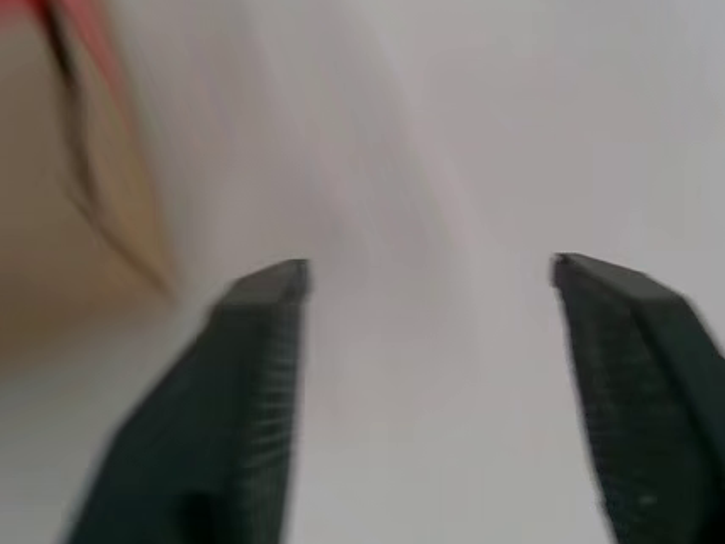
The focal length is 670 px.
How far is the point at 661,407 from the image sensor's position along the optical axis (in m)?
0.07

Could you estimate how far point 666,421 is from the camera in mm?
65

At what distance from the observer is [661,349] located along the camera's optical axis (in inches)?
2.65

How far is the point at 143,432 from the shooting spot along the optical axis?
0.07m

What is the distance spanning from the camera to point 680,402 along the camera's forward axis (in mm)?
63

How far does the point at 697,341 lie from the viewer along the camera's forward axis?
68 mm

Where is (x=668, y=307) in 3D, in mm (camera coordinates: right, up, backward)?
(34, -4, -73)

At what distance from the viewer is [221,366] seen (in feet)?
0.23

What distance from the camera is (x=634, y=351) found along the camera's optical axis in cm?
7.2

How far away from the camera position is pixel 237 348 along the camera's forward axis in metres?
0.07
